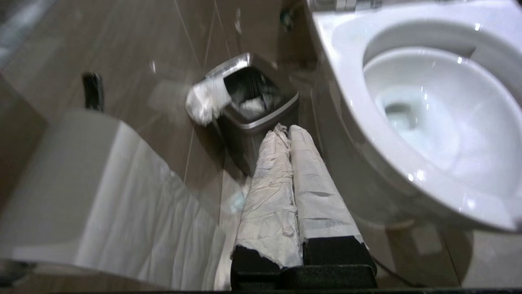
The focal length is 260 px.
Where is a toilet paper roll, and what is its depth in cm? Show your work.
Position in the image: (102, 213)
Edge pixels: (104, 271), (130, 127)
Size in pixels = √((130 - 104)² + (271 - 127)²) = 146 px
Real size ≈ 10.4 cm
Depth = focal length × real size / size in pixels = 260 × 10.4 / 146 = 18.5 cm
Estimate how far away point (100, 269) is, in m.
0.169
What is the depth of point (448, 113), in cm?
57.7
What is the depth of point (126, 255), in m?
0.196
